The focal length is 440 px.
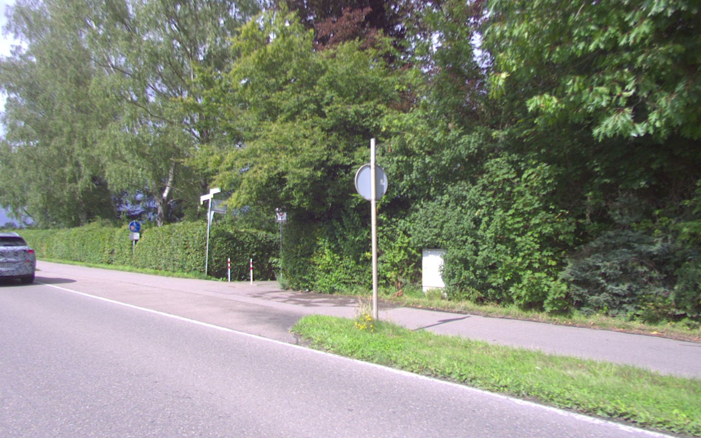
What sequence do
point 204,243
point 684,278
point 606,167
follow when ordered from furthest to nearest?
point 204,243 → point 606,167 → point 684,278

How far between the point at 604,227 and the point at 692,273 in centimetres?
184

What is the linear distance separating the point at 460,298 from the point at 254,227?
45.0 feet

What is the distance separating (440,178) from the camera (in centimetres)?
1131

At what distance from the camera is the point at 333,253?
13053 mm

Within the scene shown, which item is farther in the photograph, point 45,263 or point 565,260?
point 45,263

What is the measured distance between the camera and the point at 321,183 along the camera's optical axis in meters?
12.3

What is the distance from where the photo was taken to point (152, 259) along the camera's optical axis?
21157mm

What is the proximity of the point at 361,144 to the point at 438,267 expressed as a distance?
3.83 meters

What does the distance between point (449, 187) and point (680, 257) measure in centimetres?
464

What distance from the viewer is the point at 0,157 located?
37627 millimetres

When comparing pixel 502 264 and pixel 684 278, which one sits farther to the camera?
pixel 502 264

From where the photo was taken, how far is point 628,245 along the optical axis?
8761 mm

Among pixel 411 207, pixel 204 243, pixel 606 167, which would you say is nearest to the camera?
pixel 606 167

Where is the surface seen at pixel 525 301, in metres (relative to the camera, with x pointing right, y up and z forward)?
(3.83, -1.76, 9.70)

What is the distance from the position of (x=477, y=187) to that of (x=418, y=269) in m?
3.05

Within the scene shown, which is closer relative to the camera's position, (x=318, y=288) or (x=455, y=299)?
(x=455, y=299)

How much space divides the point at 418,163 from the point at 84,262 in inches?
1025

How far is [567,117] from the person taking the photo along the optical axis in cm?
736

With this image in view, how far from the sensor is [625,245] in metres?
8.87

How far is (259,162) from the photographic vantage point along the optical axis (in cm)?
1283

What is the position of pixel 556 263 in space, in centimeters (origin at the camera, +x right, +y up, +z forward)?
(434, -91, 935)

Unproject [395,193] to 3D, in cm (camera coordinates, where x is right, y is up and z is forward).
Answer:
(119, 66, 1169)
